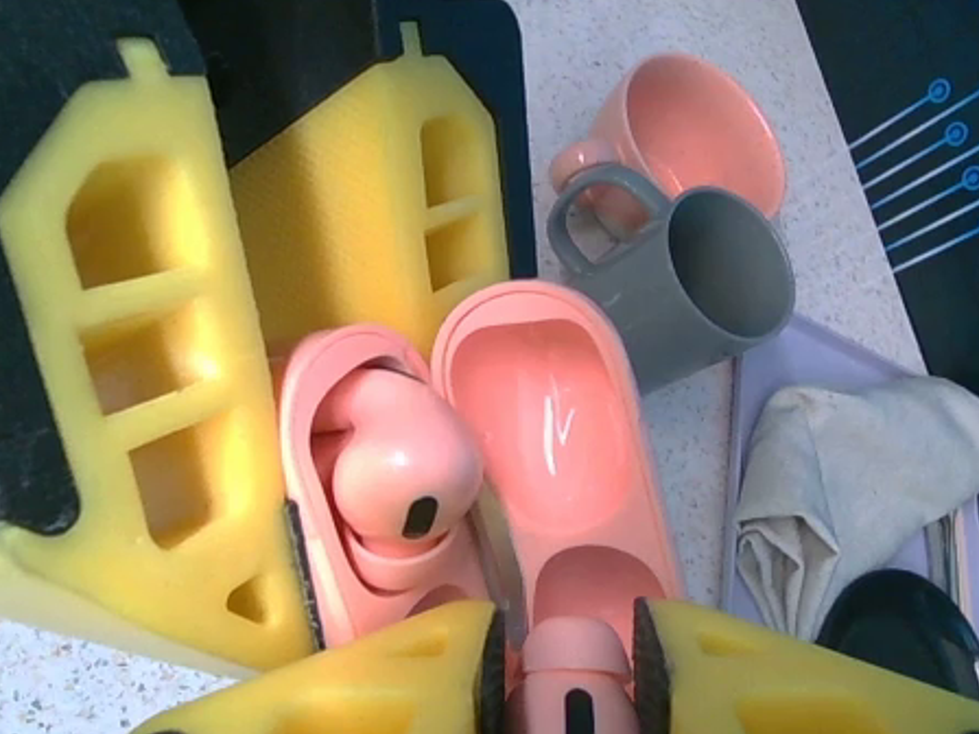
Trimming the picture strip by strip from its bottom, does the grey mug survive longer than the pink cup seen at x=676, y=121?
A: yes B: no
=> B
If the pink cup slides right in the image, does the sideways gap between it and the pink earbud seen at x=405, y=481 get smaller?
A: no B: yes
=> A
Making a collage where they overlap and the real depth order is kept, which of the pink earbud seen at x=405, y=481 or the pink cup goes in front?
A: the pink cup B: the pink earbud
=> B
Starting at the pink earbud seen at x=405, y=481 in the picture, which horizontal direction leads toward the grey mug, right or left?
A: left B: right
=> B
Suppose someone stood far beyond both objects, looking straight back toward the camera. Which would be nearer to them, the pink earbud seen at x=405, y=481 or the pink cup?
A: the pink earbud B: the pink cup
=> B
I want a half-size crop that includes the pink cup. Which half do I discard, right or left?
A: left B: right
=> A
